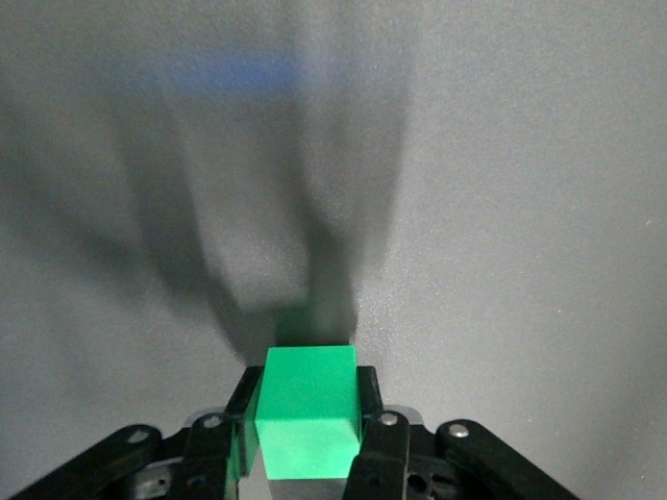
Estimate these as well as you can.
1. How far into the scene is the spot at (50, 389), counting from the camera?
16.3 cm
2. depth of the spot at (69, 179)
12.2 cm
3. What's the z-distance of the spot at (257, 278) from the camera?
14.7 cm
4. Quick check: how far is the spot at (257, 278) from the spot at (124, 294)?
4.8 cm
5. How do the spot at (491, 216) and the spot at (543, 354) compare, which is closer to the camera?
the spot at (491, 216)
